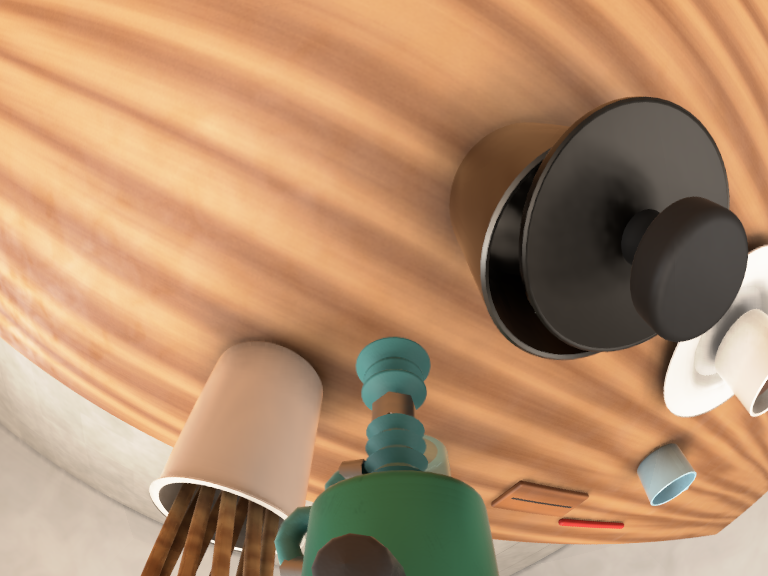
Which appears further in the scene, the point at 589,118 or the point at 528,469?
the point at 528,469

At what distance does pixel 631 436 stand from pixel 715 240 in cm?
34.4

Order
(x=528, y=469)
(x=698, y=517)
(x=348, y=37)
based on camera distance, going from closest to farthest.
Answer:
(x=348, y=37)
(x=528, y=469)
(x=698, y=517)

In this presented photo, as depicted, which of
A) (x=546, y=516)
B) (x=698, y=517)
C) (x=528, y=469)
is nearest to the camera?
(x=528, y=469)

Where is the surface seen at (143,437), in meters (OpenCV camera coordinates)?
(-1.190, 0.740, 1.463)

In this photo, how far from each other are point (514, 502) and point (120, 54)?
53.0cm

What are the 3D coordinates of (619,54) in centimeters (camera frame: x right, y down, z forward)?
(14.1, -13.9, 15.9)

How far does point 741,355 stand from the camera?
0.681ft

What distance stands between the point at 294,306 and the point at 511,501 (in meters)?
0.321

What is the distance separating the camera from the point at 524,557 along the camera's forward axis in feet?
7.129

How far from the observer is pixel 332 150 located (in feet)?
0.630

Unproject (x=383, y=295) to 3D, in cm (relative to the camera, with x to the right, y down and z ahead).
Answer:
(0.0, 0.5, 23.4)

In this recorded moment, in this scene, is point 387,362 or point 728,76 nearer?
point 387,362

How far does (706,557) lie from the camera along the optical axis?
1.134m

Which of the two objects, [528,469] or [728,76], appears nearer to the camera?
[728,76]

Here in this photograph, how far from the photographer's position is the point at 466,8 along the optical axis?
15.4 cm

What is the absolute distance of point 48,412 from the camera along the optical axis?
1.454m

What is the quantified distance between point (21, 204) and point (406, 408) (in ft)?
1.095

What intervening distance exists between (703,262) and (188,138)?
0.247 meters

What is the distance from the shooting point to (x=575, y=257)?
4.81 inches

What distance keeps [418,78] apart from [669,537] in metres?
1.026

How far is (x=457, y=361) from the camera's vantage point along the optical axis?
26.0cm

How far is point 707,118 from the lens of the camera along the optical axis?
6.70 inches
